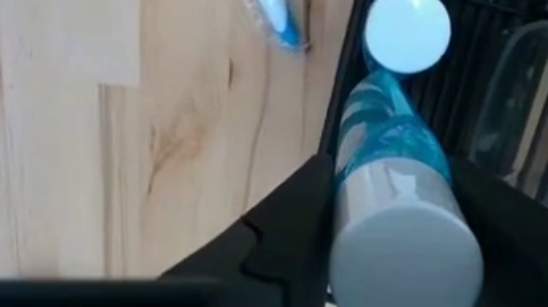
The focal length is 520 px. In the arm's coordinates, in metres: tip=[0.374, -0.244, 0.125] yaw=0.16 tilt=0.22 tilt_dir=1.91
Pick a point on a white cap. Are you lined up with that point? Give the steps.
White cap: at (404, 253)
Where the gripper would land: (389, 175)
Offset right in the picture ≈ 0.000 m
Offset up in the picture ≈ 0.000 m
Picture right, in the arm's axes = (cos(yaw), sin(yaw)) = (cos(0.16), sin(0.16)) = (0.987, 0.159)
Picture up, in the arm's axes = (-sin(yaw), cos(yaw)) = (-0.159, 0.987)
Move = offset right · picture right + offset up · picture up = 0.000 · (0.987, 0.159) + 0.000 · (-0.159, 0.987) = (0.000, 0.000) m
Target = tip + move = (0.374, -0.244) + (0.000, 0.000) = (0.374, -0.244) m
Distance to move = √(0.000² + 0.000²) = 0.000 m
Lined up (within 0.02 m)? 0.000 < 0.02, so yes
